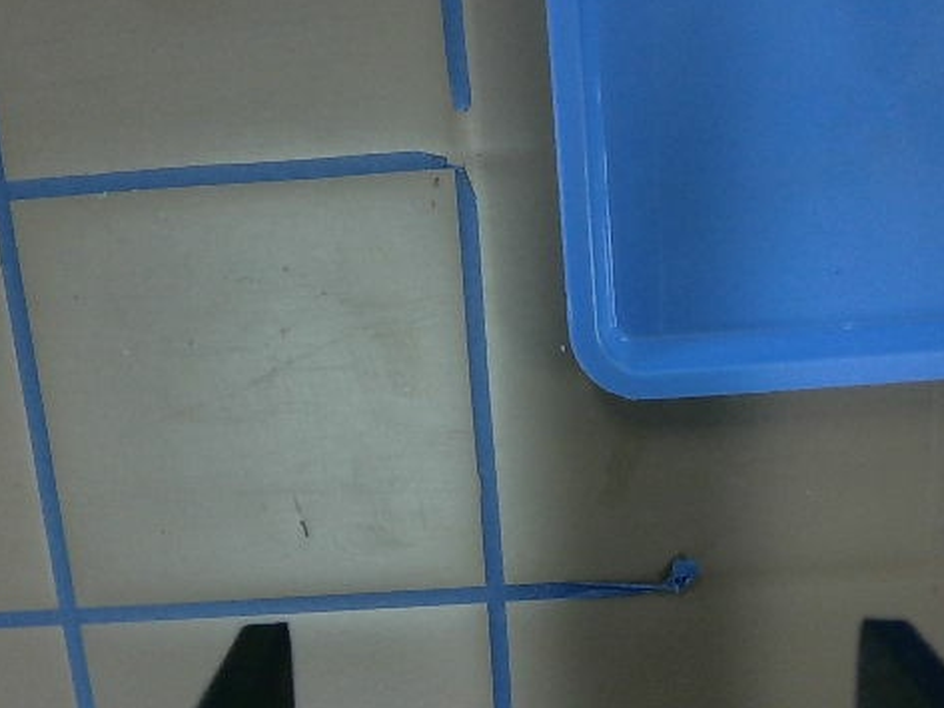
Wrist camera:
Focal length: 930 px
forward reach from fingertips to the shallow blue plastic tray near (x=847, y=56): 0.311 metres
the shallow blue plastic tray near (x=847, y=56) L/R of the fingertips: Right
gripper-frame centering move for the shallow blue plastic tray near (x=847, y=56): Right: 0.151 metres, up: 0.142 metres
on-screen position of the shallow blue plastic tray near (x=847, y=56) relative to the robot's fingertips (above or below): Above
